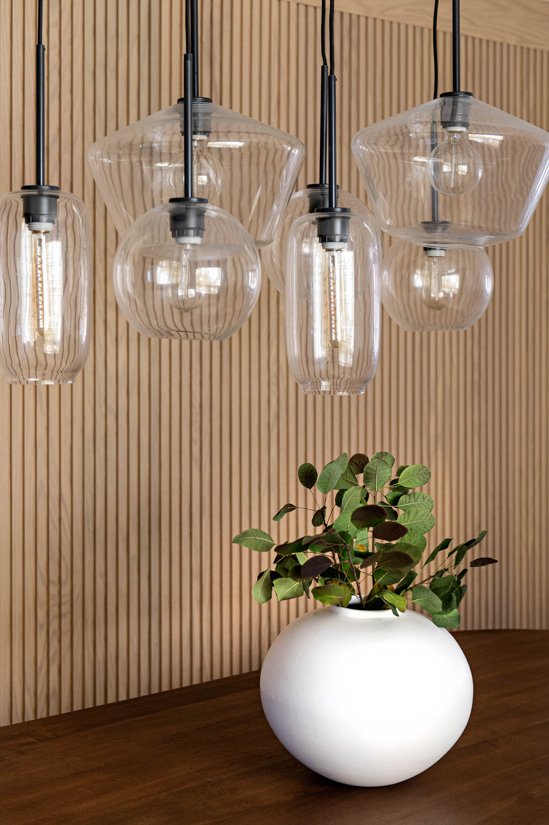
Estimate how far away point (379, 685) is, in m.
2.96
